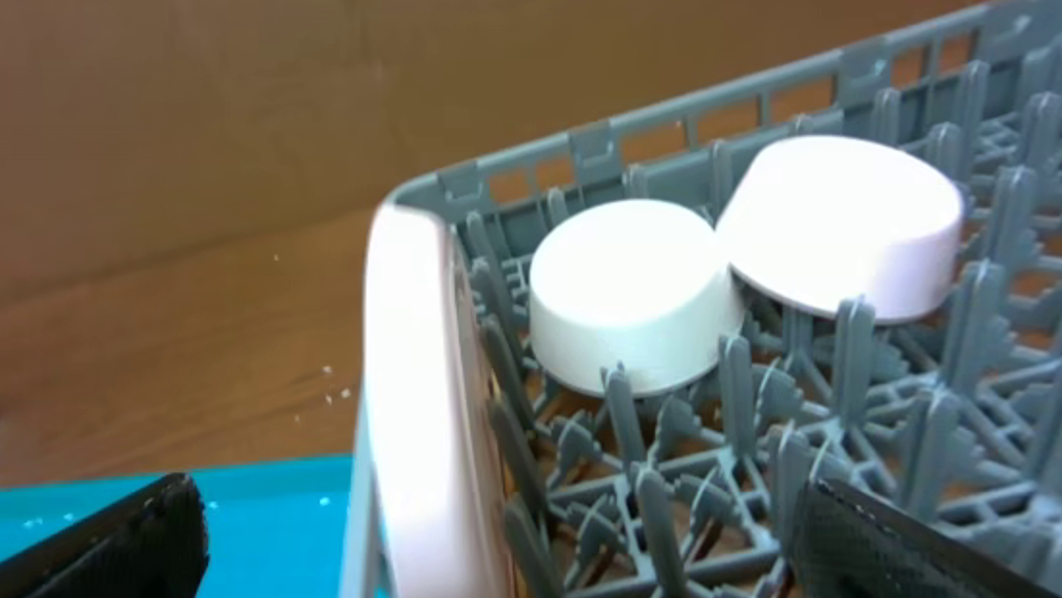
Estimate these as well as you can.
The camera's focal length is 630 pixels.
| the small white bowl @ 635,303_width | 0.103 m |
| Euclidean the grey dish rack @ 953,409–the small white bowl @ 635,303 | 0.128 m |
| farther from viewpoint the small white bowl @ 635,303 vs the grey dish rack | the small white bowl |
